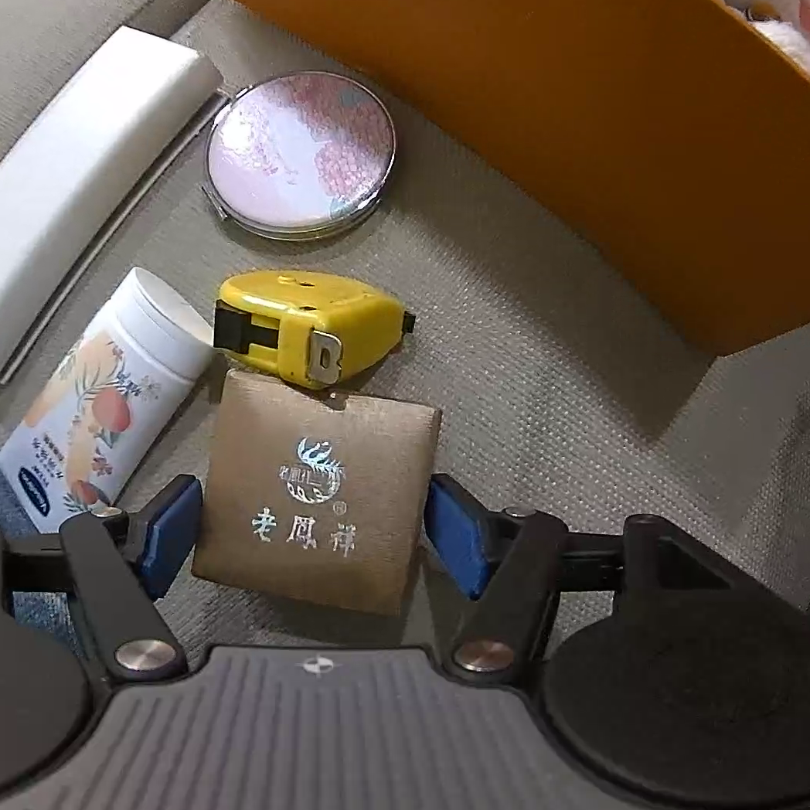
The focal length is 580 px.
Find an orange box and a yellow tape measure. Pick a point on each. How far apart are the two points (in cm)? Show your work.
Orange box: pixel (546, 90), depth ≈ 14.2 cm
Yellow tape measure: pixel (311, 325), depth ≈ 14.0 cm
Difference across the image ≈ 9.4 cm
Depth difference = 14.2 - 14.0 = 0.2 cm
Total distance = √(difference across the image² + depth difference²) = √(9.4² + 0.2²) = 9.4 cm
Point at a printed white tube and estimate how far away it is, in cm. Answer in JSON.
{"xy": [106, 414], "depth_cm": 17.6}
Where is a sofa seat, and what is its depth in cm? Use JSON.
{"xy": [546, 360], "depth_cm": 17.6}
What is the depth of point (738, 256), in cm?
12.4
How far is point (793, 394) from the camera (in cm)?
15.7
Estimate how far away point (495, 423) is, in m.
0.175
